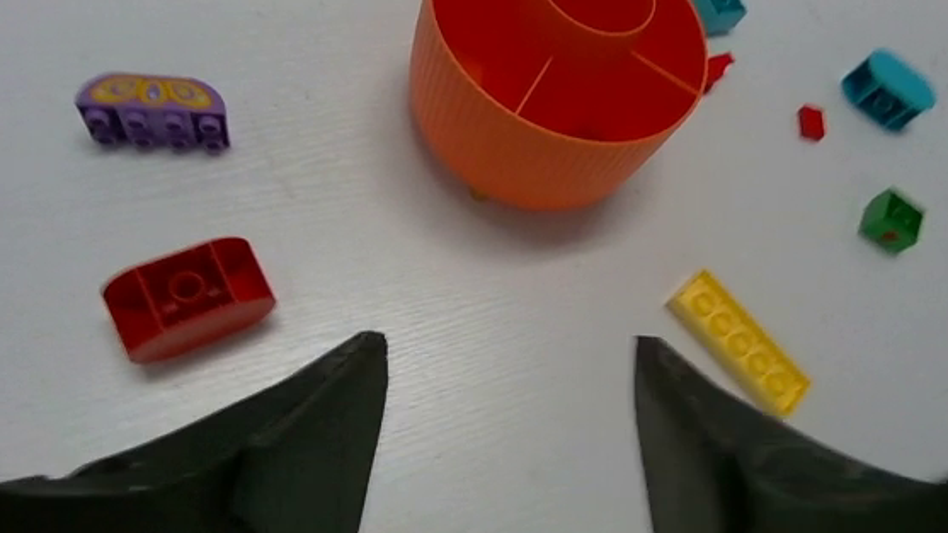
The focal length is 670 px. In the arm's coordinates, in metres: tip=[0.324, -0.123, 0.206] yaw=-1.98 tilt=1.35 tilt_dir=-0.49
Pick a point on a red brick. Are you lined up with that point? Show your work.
Red brick: pixel (188, 297)
Spot straight below the gripper: (387, 475)
Gap right in the image: about -0.095 m
Gap up in the image: about 0.061 m
Image right, in the arm's axes = (cos(yaw), sin(yaw)) = (cos(-1.98), sin(-1.98)) = (-0.398, -0.917)
Image up, in the arm's axes = (-sin(yaw), cos(yaw)) = (0.917, -0.398)
Move = gap right * image right + gap up * image up = -0.095 * (-0.398, -0.917) + 0.061 * (0.917, -0.398) = (0.094, 0.063) m
Target = tip + move = (0.324, -0.123) + (0.094, 0.063) = (0.418, -0.060) m
Distance to move = sqrt(0.094^2 + 0.063^2) = 0.113 m
Lined up (within 0.02 m)? 0.113 >= 0.02, so no
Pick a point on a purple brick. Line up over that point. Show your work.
Purple brick: pixel (154, 113)
Spot straight below the gripper: (387, 475)
Gap right in the image: about -0.130 m
Gap up in the image: about 0.152 m
Image right, in the arm's axes = (cos(yaw), sin(yaw)) = (cos(-1.98), sin(-1.98)) = (-0.398, -0.917)
Image up, in the arm's axes = (-sin(yaw), cos(yaw)) = (0.917, -0.398)
Move = gap right * image right + gap up * image up = -0.130 * (-0.398, -0.917) + 0.152 * (0.917, -0.398) = (0.191, 0.059) m
Target = tip + move = (0.324, -0.123) + (0.191, 0.059) = (0.515, -0.064) m
Distance to move = sqrt(0.191^2 + 0.059^2) = 0.200 m
Already lined up (within 0.02 m)? 0.200 >= 0.02, so no
